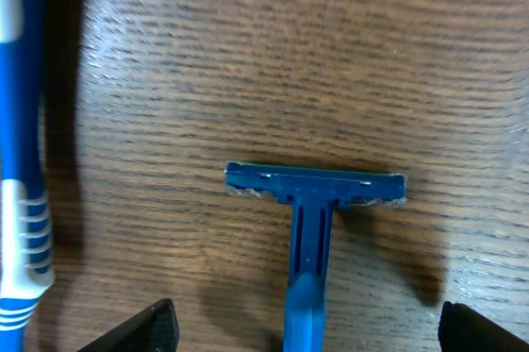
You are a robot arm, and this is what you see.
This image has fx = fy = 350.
How long is a straight line from the fingertips to the toothbrush seen at [20, 290]? Answer: 8.0 centimetres.
